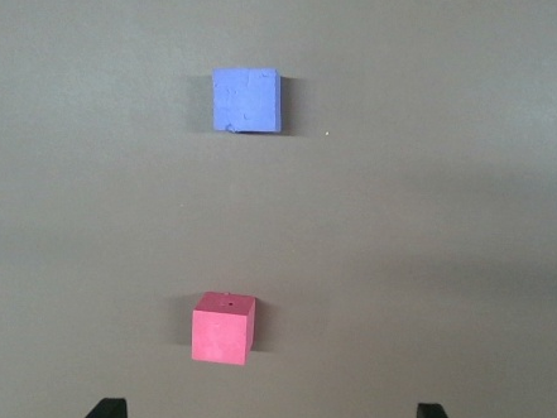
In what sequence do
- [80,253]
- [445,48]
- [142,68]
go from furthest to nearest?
1. [80,253]
2. [142,68]
3. [445,48]

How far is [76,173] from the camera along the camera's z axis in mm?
576

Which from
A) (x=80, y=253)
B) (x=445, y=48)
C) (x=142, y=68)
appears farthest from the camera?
(x=80, y=253)

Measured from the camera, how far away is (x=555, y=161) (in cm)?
51.9

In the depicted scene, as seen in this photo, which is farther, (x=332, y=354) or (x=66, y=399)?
(x=66, y=399)

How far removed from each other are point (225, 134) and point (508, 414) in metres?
0.478

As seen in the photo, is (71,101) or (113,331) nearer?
(71,101)

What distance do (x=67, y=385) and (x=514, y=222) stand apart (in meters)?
0.582

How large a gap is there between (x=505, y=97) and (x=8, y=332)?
650 mm

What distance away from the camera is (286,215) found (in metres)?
0.559

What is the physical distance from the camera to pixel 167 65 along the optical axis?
0.546 m

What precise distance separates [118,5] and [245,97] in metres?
0.183

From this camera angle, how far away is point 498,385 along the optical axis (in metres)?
0.565

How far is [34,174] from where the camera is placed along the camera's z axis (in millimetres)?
581

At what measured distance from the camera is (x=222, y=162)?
0.557 meters

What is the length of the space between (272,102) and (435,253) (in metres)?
0.248

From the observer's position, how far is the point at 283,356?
23.13 inches

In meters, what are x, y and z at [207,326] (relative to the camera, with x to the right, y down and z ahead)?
(-0.077, 0.128, 0.528)

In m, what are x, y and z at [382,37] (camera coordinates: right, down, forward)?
(0.109, -0.179, 0.519)

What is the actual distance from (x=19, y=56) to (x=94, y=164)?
0.138 metres

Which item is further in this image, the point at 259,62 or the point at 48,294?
the point at 48,294

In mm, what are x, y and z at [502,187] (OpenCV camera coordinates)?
(247, -24, 529)

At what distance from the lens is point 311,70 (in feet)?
1.744
